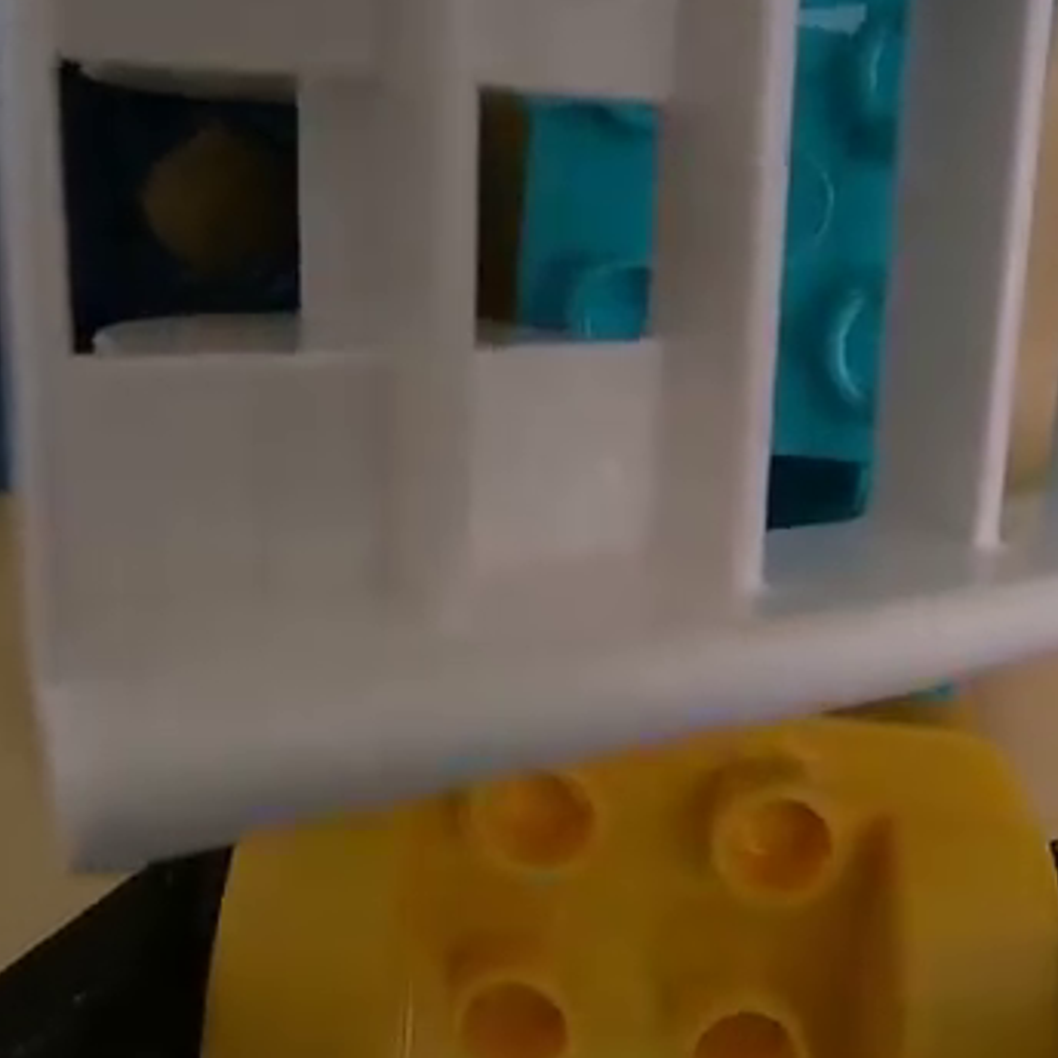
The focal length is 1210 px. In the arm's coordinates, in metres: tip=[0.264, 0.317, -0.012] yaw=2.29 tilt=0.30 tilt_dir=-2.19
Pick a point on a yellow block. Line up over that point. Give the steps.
Yellow block: at (641, 911)
Where the gripper would land: (623, 908)
Offset right in the picture ≈ 0.002 m
Offset up in the picture ≈ 0.010 m
Picture right, in the arm's axes = (cos(yaw), sin(yaw)) = (cos(2.29), sin(2.29)) = (-0.659, 0.752)
Picture up, in the arm's axes = (-sin(yaw), cos(yaw)) = (-0.752, -0.659)
Move = offset right · picture right + offset up · picture up = 0.002 · (-0.659, 0.752) + 0.010 · (-0.752, -0.659) = (-0.009, -0.005) m
Goal = tip + move = (0.264, 0.317) + (-0.009, -0.005) = (0.255, 0.312) m
Distance to move = √((-0.009)² + (-0.005)²) = 0.010 m
Lined up before the move (within 0.02 m)? 0.010 < 0.02, so yes
